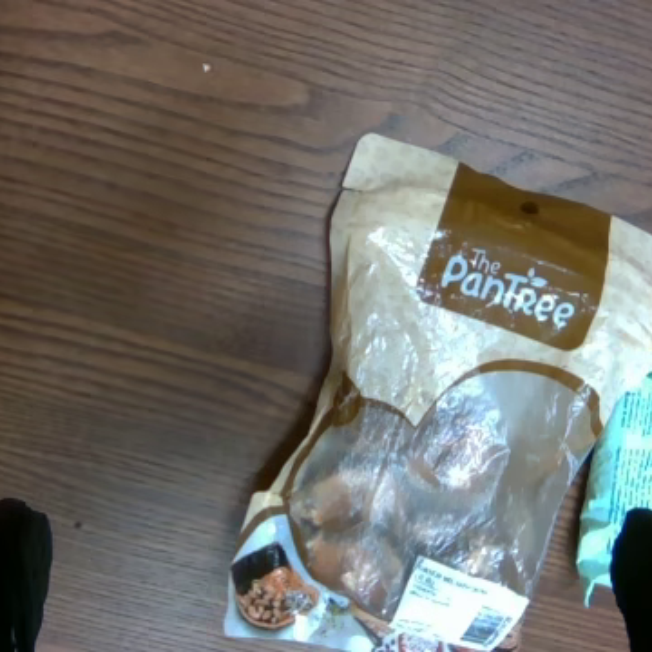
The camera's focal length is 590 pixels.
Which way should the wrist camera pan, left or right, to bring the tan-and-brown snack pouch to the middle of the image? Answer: Right
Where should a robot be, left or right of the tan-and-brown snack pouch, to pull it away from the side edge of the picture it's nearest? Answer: Left
